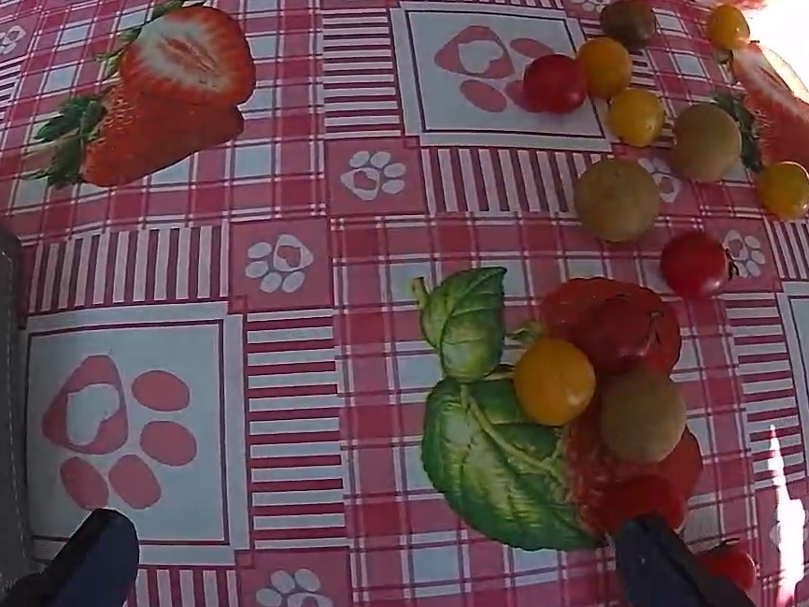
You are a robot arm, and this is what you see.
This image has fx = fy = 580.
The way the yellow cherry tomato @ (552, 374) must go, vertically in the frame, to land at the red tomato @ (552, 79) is up.
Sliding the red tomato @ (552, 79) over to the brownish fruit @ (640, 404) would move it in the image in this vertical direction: down.
